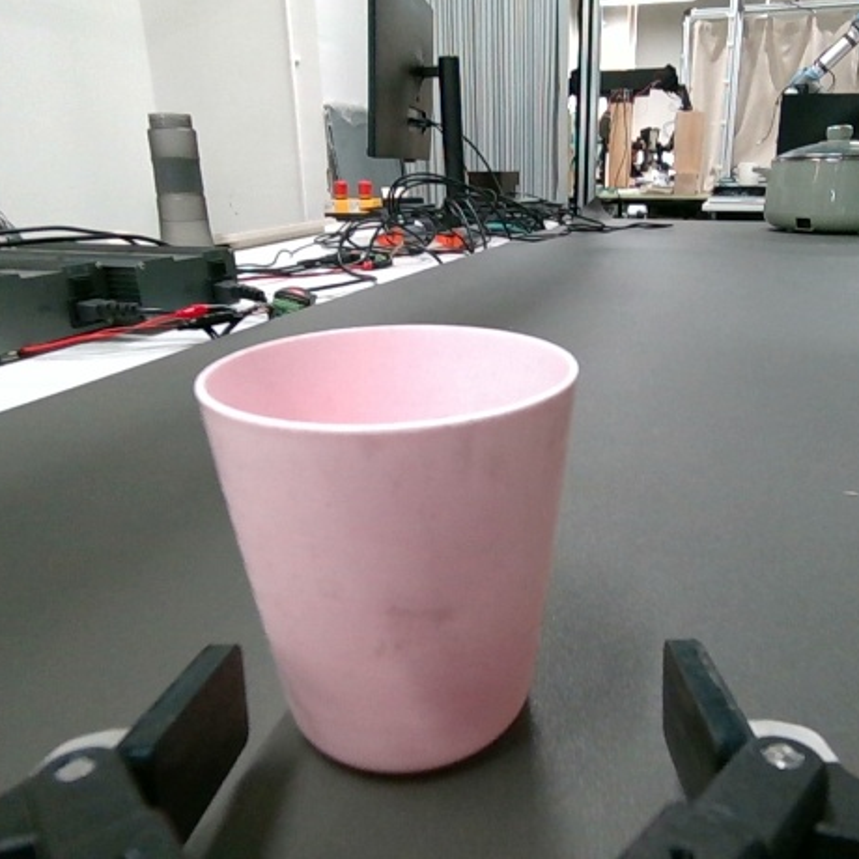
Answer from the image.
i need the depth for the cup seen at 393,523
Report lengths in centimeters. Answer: 12.0cm
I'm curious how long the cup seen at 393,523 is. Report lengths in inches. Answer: 4.0in
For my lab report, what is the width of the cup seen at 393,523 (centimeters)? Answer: 6.1cm
